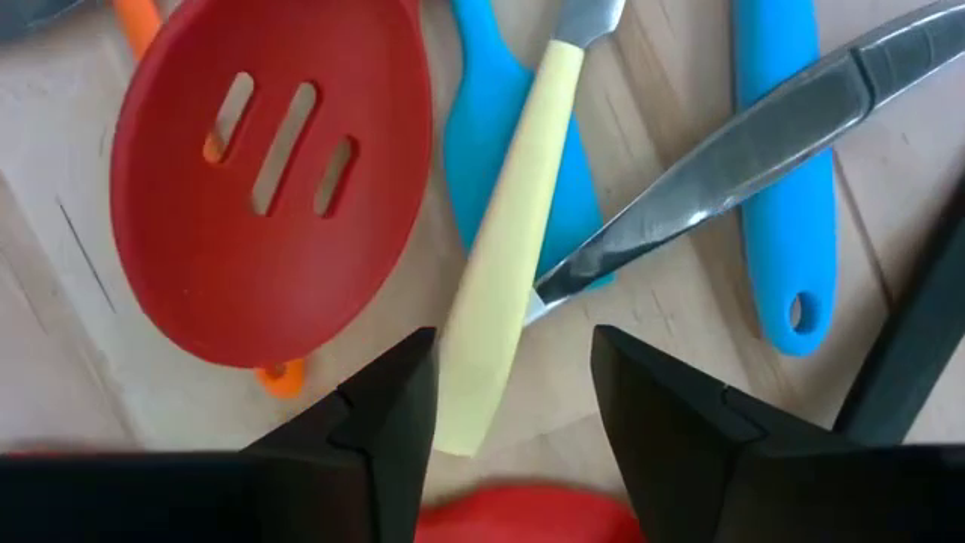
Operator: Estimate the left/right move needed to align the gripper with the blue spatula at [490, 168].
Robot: 8 millimeters left
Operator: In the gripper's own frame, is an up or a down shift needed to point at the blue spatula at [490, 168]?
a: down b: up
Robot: b
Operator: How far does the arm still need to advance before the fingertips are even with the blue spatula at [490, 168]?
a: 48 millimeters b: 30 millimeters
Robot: a
